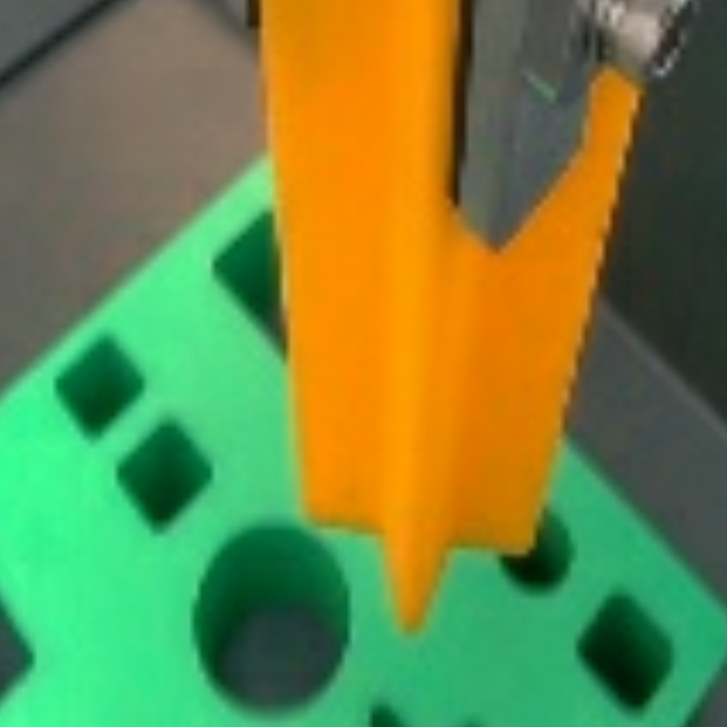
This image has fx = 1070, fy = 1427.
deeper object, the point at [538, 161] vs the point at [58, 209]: The point at [58, 209].
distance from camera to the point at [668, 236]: 440 mm.
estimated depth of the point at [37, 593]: 360 mm.
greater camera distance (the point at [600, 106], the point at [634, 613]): The point at [634, 613].
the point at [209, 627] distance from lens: 383 mm.
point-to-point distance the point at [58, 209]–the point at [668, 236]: 273 mm.
